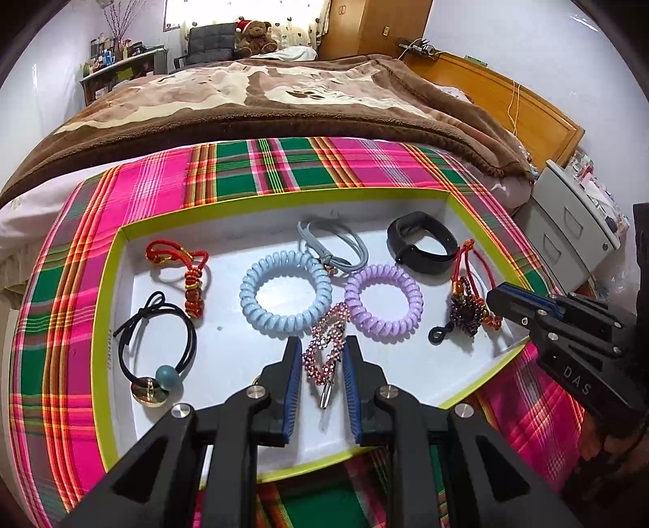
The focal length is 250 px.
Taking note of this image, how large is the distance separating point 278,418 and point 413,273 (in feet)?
0.476

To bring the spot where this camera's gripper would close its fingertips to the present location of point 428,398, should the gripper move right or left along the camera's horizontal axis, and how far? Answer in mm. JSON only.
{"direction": "right", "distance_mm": 64}

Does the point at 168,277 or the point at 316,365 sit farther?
the point at 168,277

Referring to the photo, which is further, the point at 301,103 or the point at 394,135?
the point at 301,103

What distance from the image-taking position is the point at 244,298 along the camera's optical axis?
0.137 metres

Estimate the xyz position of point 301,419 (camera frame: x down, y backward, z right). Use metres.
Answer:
(0.070, -0.111, -0.010)

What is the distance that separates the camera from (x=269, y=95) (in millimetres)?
613

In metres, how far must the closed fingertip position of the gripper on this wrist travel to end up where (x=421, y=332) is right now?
0.069

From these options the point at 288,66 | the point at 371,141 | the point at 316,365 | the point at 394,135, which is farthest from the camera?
the point at 288,66

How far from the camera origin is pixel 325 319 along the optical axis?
0.141 m

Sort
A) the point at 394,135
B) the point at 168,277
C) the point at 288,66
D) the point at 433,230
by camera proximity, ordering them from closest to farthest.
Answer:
the point at 168,277
the point at 433,230
the point at 394,135
the point at 288,66

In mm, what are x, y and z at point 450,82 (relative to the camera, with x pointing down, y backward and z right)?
(-1258, -1056, 829)

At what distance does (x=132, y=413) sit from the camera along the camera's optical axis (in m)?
0.091

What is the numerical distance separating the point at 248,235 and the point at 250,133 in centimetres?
29.4

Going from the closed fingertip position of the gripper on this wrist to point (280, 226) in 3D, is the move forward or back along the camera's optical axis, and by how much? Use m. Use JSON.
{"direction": "forward", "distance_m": 0.043}

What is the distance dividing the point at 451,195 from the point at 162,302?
25.1 cm

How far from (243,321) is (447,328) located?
0.129m

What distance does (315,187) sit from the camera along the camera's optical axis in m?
0.224

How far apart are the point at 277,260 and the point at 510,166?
0.786 m

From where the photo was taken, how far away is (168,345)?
4.72 inches

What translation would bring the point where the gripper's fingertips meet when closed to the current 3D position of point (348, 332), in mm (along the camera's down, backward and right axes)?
(-4, -12, 16)

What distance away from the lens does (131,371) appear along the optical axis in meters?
0.105

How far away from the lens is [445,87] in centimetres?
103.4

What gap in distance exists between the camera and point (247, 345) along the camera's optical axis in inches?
5.08

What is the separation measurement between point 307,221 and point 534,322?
17.2 centimetres

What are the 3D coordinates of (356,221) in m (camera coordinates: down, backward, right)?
(-0.046, -0.194, 0.029)

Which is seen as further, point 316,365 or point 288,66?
point 288,66
